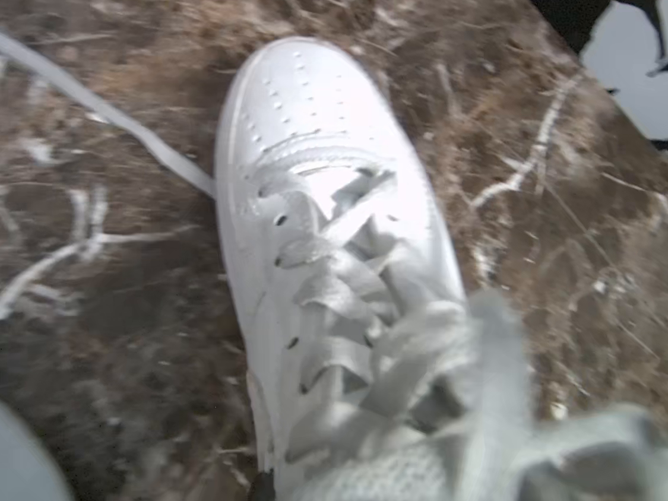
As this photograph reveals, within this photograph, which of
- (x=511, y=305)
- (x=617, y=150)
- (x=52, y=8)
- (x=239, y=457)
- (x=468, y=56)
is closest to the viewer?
(x=239, y=457)

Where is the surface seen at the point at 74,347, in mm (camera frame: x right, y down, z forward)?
(-107, 37, 151)

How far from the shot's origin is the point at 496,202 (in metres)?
0.278

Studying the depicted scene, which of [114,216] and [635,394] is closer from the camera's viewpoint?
[114,216]

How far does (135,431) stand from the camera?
0.497ft

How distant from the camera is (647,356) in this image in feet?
0.943

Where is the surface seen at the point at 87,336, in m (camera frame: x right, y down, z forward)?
(-0.103, 0.034, 0.154)

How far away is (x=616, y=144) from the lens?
354mm

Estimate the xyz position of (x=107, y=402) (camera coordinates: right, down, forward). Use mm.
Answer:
(-92, 58, 150)

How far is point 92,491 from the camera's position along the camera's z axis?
0.139 m

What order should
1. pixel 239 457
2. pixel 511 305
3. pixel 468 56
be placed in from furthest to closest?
pixel 468 56
pixel 511 305
pixel 239 457

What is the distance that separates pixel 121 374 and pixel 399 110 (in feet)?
0.714

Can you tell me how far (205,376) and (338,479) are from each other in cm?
11.3

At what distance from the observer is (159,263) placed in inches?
6.93

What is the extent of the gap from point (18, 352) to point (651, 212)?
42.0 centimetres

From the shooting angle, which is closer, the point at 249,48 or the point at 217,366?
the point at 217,366

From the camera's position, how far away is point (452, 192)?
0.265 m

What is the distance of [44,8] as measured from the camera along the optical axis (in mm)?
191

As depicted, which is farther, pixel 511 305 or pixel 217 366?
pixel 511 305

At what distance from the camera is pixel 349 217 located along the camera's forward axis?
0.434ft

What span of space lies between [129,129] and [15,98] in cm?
5.1

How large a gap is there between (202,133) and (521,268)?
0.678 ft

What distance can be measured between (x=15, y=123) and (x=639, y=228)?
40.5 cm
